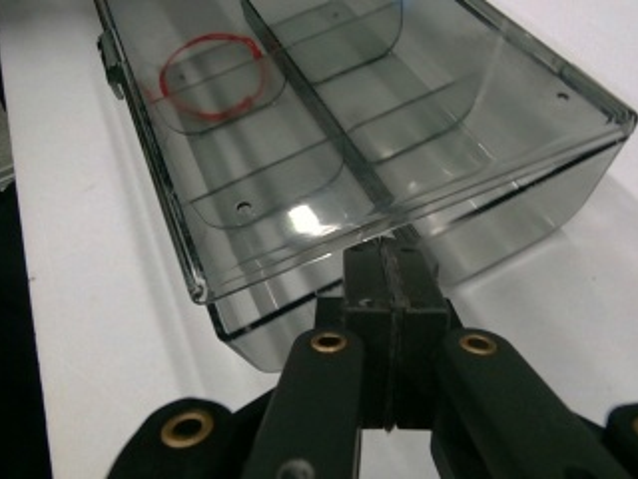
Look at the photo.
Say whether the spot at (24, 102) sits closer to the lens than the spot at (373, 192) does. Yes or no?
=> no
which one is more distant the spot at (549, 24) or the spot at (64, 62)
=> the spot at (64, 62)
What's the straight distance from the spot at (64, 62) over to the spot at (543, 286) (millimetres)?
=> 277 millimetres
How distant is the spot at (373, 192) from the spot at (549, 24) (millimetres)?
=> 136 millimetres
What's the camera depth reading for the spot at (286, 338) (millimetres)?
=> 113 millimetres
